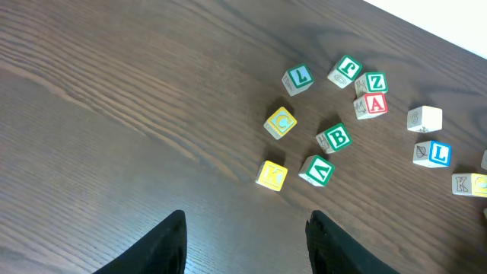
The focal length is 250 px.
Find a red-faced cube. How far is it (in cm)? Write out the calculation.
Location: (370, 103)
Edge pixels: (367, 94), (373, 117)
Apparent span = sqrt((373 - 367)^2 + (117 - 94)^2) = 24 px
Real span ≈ 3.3 cm
Distance = focal length * real span / apparent span = 250 * 3.3 / 24 = 34.4 cm
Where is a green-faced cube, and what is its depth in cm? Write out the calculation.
Location: (298, 79)
Edge pixels: (284, 86), (310, 73)
Apparent span = sqrt((310 - 284)^2 + (86 - 73)^2) = 29 px
Real span ≈ 3.9 cm
Distance = focal length * real span / apparent span = 250 * 3.9 / 29 = 33.6 cm
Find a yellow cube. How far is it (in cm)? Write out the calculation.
Location: (272, 172)
Edge pixels: (259, 170), (283, 180)
Apparent span = sqrt((283 - 259)^2 + (180 - 170)^2) = 26 px
Real span ≈ 3.2 cm
Distance = focal length * real span / apparent span = 250 * 3.2 / 26 = 30.8 cm
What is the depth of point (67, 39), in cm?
34.6
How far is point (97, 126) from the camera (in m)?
0.329
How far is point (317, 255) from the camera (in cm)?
8.3
